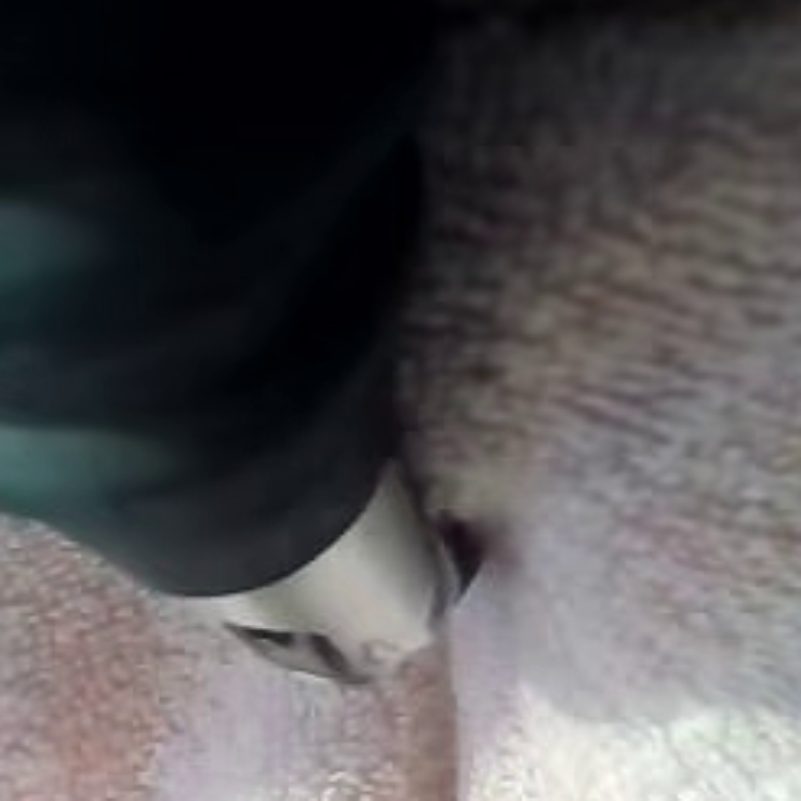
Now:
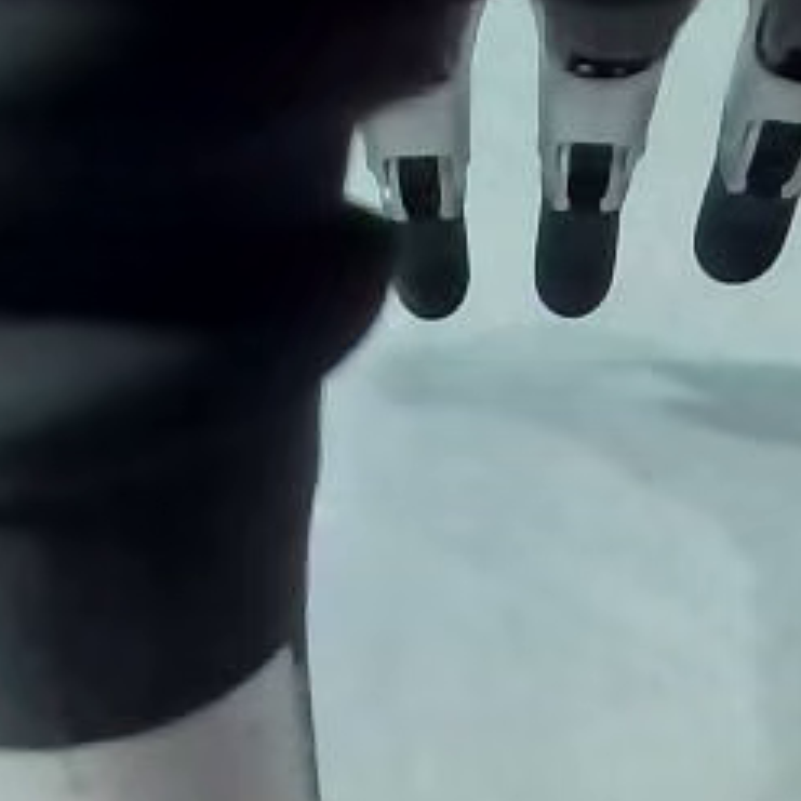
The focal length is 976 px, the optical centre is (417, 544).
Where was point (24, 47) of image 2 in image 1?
on the gripper
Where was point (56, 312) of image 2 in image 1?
on the gripper
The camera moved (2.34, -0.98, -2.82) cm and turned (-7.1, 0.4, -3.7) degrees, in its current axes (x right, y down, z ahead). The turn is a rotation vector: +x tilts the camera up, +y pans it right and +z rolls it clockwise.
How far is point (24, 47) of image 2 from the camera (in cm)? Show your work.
In image 1: it moves with the camera, so can't triangulate
Depth by eye ≈ 4.1 cm
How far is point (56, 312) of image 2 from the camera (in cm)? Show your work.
In image 1: it moves with the camera, so can't triangulate
Depth by eye ≈ 4.7 cm
